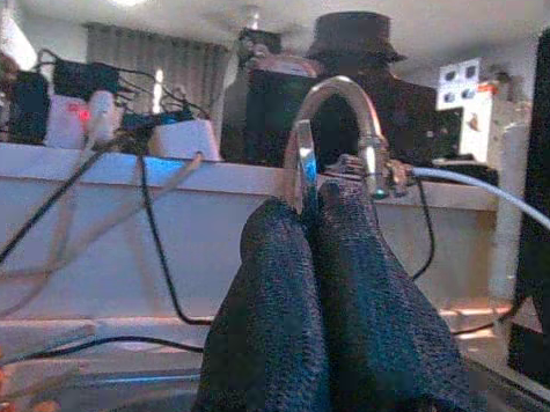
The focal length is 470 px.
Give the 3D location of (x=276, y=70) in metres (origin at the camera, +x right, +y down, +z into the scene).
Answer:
(0.002, -0.202, 0.688)

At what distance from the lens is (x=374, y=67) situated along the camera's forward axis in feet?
2.440

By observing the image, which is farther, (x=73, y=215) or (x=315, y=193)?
(x=73, y=215)

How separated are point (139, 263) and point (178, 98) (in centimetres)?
20.0

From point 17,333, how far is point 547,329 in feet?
1.974

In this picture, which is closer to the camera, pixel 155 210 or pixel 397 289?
pixel 397 289

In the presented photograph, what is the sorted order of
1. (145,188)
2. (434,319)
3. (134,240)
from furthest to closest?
1. (134,240)
2. (145,188)
3. (434,319)

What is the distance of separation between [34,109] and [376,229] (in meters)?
0.552

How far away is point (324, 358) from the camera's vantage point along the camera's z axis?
0.202ft

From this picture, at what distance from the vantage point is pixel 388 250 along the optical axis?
0.077m

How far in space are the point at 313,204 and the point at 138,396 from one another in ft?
1.445

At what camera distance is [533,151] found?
55.1cm

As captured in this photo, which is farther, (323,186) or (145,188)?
(145,188)

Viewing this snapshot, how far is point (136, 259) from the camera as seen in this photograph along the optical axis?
1.805 feet

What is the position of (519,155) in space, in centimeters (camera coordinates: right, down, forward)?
(30.1, -6.2, 57.5)

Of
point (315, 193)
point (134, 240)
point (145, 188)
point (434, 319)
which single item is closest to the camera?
point (434, 319)

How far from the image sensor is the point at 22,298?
507 mm

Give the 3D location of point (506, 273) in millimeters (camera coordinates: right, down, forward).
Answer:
(293, 86, 595)

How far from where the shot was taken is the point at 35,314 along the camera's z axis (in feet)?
1.695

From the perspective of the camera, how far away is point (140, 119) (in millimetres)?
544

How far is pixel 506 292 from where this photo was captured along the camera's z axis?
0.596 m

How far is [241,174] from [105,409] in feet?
0.935

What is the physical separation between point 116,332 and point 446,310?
473 mm
